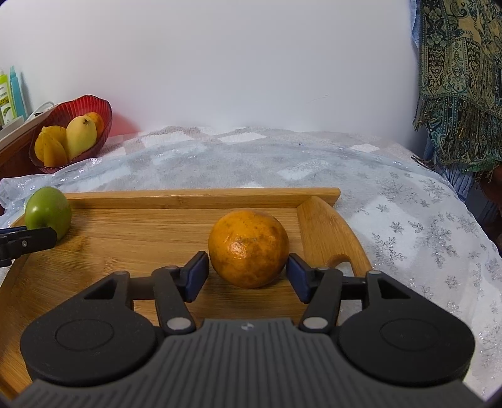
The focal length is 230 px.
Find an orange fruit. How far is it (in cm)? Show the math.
Position in the image: (248, 243)
Edge pixels: (211, 229), (283, 265)
Size in the image = sqrt((283 - 211)^2 + (265 - 229)^2) = 80 px
True size: about 5.1 cm
Distance from the camera = focal length * true size / size in the image = 230 * 5.1 / 80 = 14.7 cm
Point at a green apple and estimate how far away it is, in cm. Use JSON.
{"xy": [47, 208], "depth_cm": 17.2}
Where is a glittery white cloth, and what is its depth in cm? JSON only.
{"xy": [412, 225], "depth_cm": 21.1}
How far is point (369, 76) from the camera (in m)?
0.421
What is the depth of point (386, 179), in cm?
29.1
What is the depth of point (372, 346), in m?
0.044
